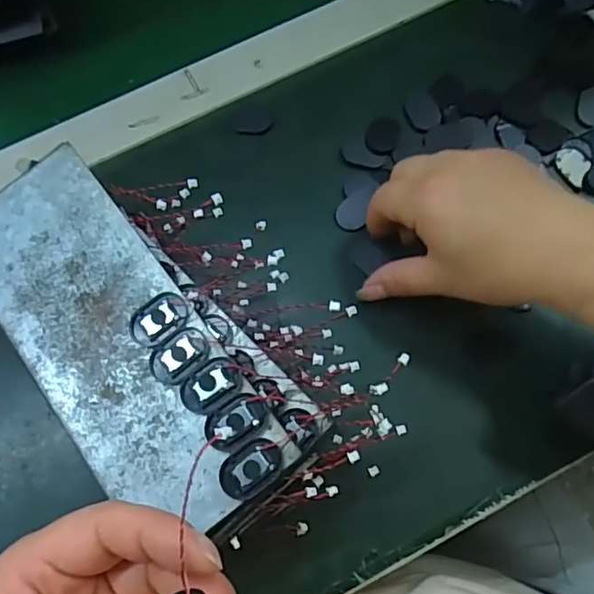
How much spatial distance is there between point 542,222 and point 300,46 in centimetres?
22.5

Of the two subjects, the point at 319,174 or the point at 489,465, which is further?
the point at 319,174

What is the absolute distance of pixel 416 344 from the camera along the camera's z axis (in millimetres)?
338

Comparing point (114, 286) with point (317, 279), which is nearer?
point (114, 286)

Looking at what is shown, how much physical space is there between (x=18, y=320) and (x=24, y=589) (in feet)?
0.439

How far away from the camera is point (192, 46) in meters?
0.551

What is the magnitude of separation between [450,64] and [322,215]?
0.144 meters

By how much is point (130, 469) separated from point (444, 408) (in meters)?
0.175

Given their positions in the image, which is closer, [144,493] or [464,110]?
[144,493]

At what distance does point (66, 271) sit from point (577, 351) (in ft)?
0.889

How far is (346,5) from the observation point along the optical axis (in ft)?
1.374

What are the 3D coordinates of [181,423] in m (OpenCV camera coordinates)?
(-0.051, 0.056, 0.256)

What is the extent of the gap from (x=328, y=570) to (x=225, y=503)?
8.9 cm

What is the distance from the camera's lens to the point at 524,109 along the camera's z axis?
0.391 meters

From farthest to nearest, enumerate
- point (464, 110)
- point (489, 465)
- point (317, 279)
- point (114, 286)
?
1. point (464, 110)
2. point (317, 279)
3. point (489, 465)
4. point (114, 286)

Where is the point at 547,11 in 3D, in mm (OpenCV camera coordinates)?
(175, -200, 423)

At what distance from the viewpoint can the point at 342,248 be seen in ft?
1.179

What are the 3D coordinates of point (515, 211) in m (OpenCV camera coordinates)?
(0.099, -0.039, 0.272)

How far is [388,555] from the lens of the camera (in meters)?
0.302

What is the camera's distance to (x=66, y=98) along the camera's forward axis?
451 mm

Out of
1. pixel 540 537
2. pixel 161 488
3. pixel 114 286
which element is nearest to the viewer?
pixel 161 488

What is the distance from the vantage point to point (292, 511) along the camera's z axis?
0.301 m

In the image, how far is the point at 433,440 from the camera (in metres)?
0.326
